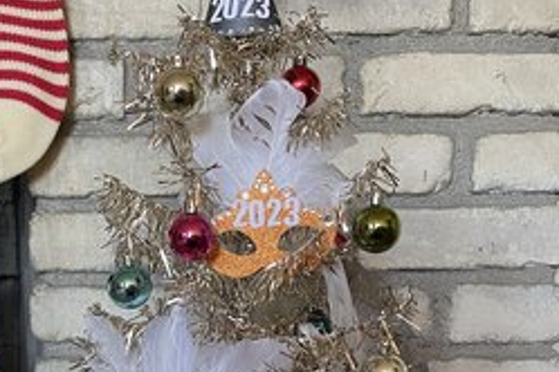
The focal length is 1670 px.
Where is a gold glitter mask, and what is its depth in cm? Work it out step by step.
Location: (270, 231)
Opposite edges: (218, 234), (335, 229)
Apparent size = √((335 - 218)² + (234 - 229)²) = 117 px
True size ≈ 9.7 cm
Distance from the camera = focal length · true size / apparent size = 1670 · 9.7 / 117 = 138.5 cm
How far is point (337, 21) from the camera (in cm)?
159.9
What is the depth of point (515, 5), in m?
1.60
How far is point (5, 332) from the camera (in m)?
1.92
